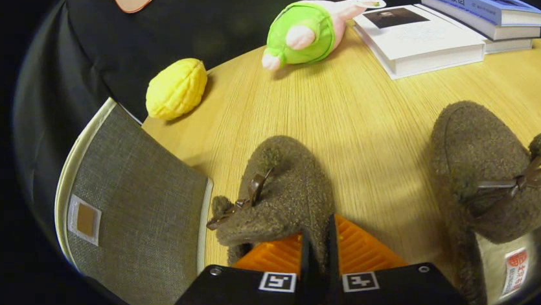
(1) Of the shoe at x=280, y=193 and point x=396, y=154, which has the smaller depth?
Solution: the shoe at x=280, y=193
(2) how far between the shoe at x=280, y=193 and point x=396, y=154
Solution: 0.12 meters
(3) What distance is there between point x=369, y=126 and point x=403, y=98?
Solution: 0.06 meters
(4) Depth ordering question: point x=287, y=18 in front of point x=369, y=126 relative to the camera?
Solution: nope
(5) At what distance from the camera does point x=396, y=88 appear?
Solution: 0.23 meters
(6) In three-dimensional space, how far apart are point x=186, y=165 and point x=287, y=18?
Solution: 0.28 meters
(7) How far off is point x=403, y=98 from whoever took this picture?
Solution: 0.21 meters
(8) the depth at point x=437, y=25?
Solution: 0.21 meters
